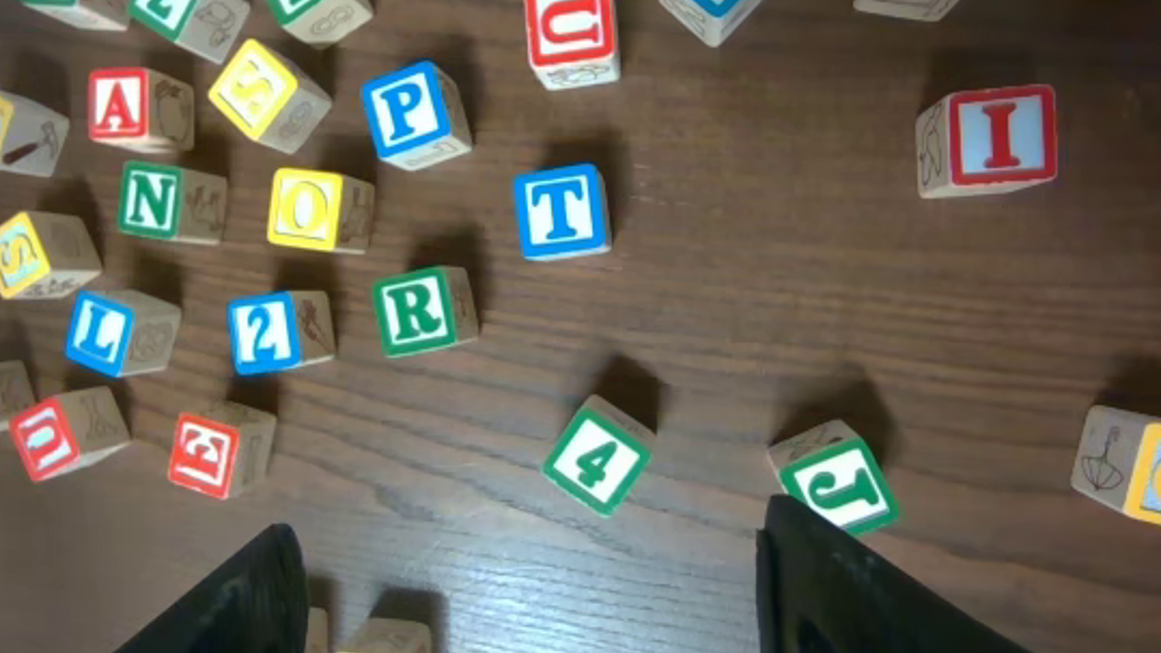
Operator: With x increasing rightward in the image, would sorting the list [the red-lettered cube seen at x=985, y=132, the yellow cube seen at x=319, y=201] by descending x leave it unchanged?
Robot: yes
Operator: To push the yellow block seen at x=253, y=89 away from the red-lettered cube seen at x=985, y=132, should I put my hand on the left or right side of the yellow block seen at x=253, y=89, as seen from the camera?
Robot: right
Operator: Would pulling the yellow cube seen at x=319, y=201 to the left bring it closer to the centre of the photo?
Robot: no
